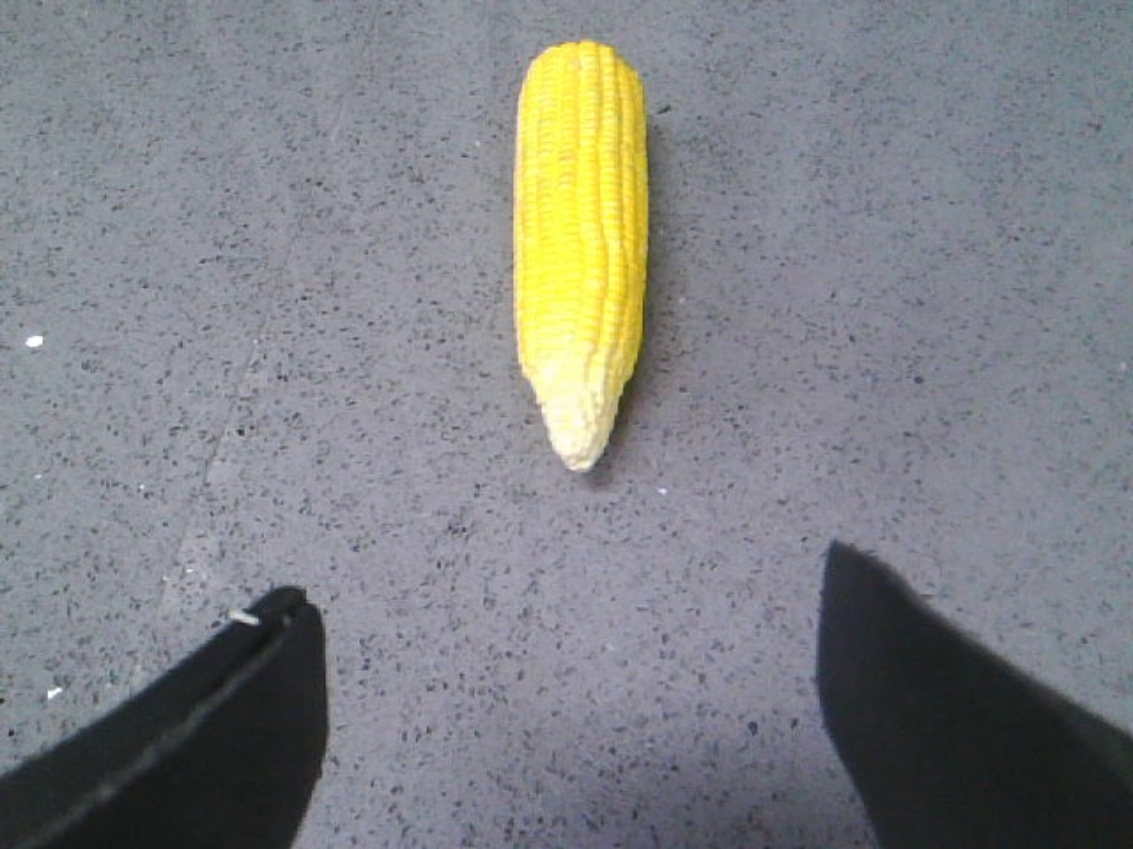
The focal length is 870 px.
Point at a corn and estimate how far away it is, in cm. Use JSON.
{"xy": [579, 128], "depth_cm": 31.5}
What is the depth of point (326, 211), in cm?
35.5
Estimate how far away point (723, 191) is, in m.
0.364
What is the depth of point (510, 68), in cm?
41.1
